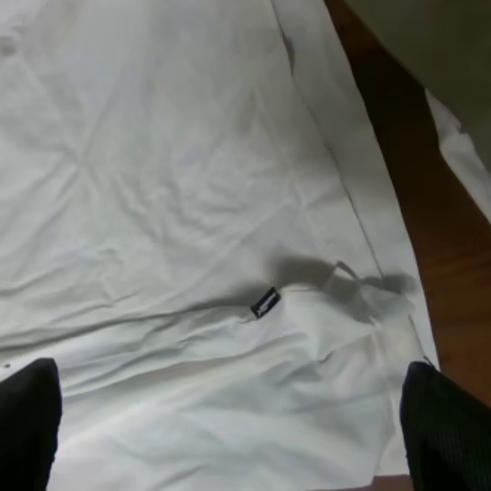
Which direction of camera yaw, left or right, would take the white cloth @ column 49, row 172 farther from the middle of the image? -> right
Which side of the image, right or left, is farther from the white cloth @ column 49, row 172? -> right
